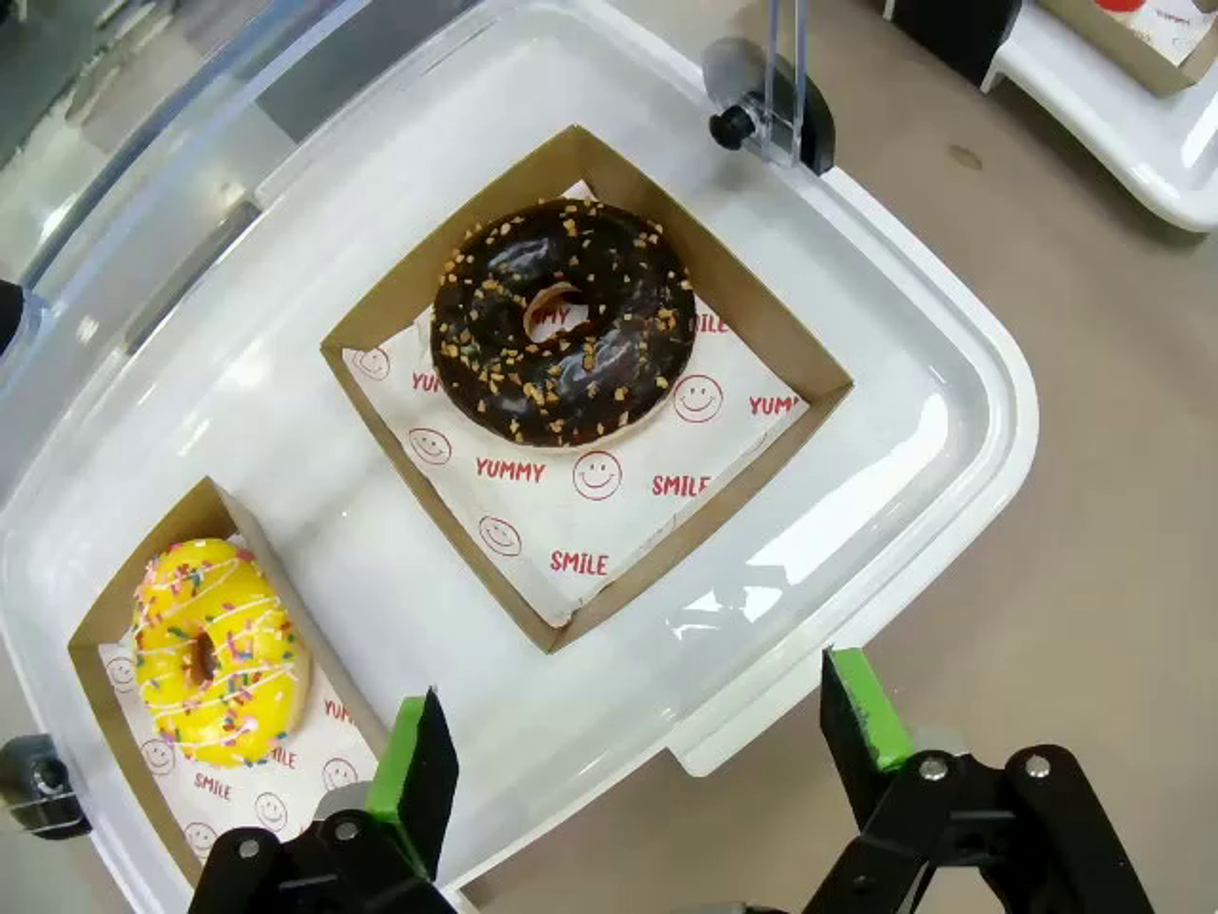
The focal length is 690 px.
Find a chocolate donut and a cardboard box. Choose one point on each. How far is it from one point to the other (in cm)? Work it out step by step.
Chocolate donut: pixel (573, 389), depth ≈ 21.2 cm
Cardboard box: pixel (573, 157), depth ≈ 24.5 cm
Gap in the image plane ≈ 9.4 cm
Depth gap = 24.5 - 21.2 = 3.3 cm
Total distance = sqrt(gap in the image plane^2 + depth gap^2) = sqrt(9.4^2 + 3.3^2) = 10.0 cm
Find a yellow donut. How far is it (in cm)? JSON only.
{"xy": [221, 665], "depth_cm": 22.5}
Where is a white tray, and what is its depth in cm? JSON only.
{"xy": [231, 395], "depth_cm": 28.0}
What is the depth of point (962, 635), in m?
0.221
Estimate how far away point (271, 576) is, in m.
0.238
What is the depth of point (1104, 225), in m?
0.231
